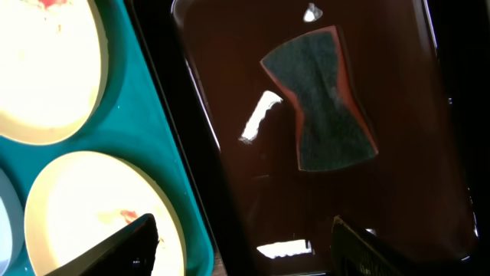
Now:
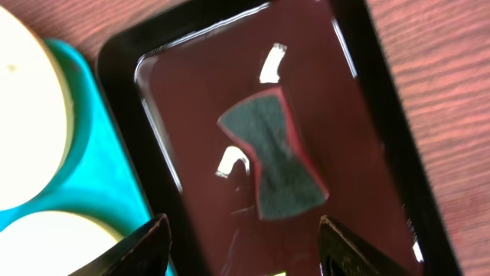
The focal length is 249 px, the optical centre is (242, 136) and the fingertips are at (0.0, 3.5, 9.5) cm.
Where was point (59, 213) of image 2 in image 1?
[97, 154]
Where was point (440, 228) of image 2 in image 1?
out of view
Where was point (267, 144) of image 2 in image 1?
[315, 89]
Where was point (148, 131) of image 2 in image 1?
[183, 74]
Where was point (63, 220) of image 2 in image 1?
[100, 161]
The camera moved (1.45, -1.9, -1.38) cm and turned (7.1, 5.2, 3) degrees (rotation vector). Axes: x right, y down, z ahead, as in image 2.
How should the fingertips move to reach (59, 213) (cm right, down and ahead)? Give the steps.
Same point in image 1: (97, 154)
Lens distortion: small, but there's too little parallax to triangulate reliably
Depth ≈ 22.2 cm
Right of the camera ≈ -16.6 cm
Down from the camera ≈ 6.9 cm
From the fingertips = (right, down, depth) - fingertips = (-16.6, 6.9, 22.2) - (0.0, 3.5, 9.5) = (-16.6, 3.4, 12.7) cm
Between the fingers? no
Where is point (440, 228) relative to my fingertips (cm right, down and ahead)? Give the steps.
Same point in image 1: out of view, so can't triangulate
Depth ≈ 16.3 cm
Right of the camera = (x - centre x) · depth / focal length = (440 - 242) · 16.3 / 249 = 13.0 cm
Down from the camera = (y - centre y) · depth / focal length = (228 - 136) · 16.3 / 249 = 6.0 cm
From the fingertips = (right, down, depth) - fingertips = (13.0, 6.0, 16.3) - (0.0, 3.5, 9.5) = (13.0, 2.5, 6.8) cm
Between the fingers? no
